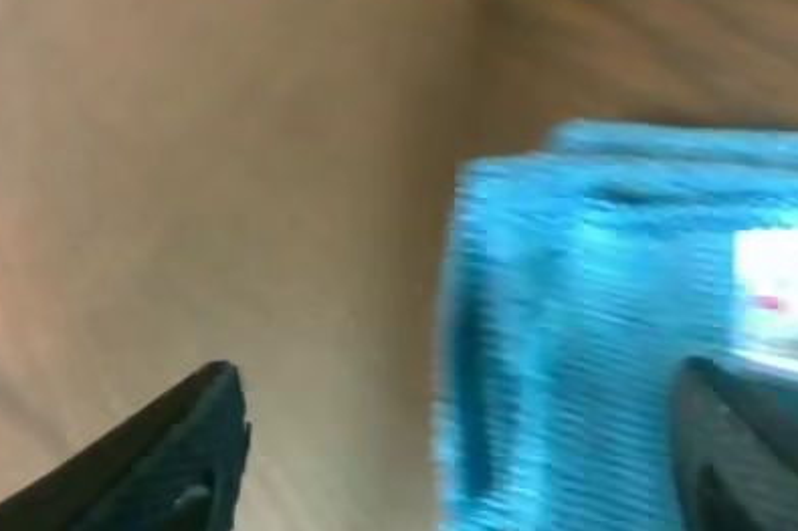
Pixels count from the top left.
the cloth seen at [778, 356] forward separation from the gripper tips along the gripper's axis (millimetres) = 5
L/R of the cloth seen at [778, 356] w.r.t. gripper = right
